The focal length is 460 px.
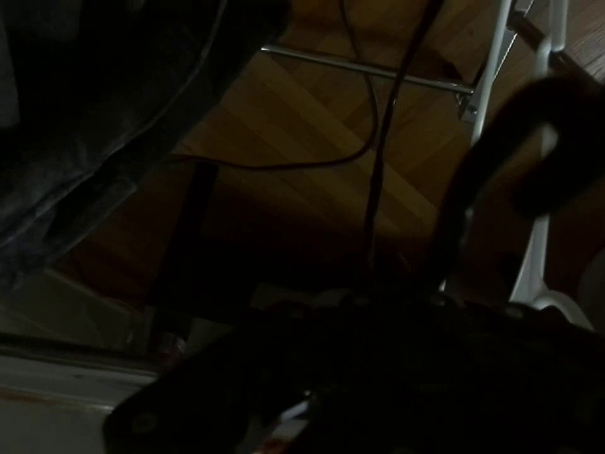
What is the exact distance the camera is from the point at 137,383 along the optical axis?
16.0cm

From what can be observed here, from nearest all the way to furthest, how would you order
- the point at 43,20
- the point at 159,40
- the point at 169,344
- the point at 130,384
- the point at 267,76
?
the point at 130,384 < the point at 43,20 < the point at 159,40 < the point at 169,344 < the point at 267,76

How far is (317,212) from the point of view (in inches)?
45.24

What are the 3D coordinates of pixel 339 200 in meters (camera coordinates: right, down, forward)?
(0.089, -0.064, 1.127)

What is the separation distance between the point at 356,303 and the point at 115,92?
37.1 centimetres

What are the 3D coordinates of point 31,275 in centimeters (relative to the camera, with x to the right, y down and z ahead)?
(-24.0, 4.3, 40.1)

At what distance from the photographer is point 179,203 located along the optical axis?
45.50 inches

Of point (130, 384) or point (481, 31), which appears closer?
point (130, 384)

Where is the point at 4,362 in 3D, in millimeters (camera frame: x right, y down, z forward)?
(-102, 46, 154)

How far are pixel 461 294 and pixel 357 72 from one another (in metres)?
0.721

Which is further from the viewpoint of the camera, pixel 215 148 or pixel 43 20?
pixel 215 148

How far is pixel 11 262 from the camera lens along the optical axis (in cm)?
37.0

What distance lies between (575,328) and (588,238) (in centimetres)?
127.2

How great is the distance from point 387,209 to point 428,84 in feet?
1.199

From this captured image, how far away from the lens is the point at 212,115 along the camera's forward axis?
99.0 centimetres

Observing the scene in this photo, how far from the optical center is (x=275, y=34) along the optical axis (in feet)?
2.751

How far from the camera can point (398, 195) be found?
1115mm

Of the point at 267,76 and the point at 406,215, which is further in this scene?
the point at 406,215

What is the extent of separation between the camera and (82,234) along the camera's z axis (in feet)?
1.459

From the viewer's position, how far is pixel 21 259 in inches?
15.00

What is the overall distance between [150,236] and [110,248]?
0.435 ft

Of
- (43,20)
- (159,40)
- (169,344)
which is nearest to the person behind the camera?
(43,20)

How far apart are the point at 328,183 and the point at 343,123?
15.5 centimetres
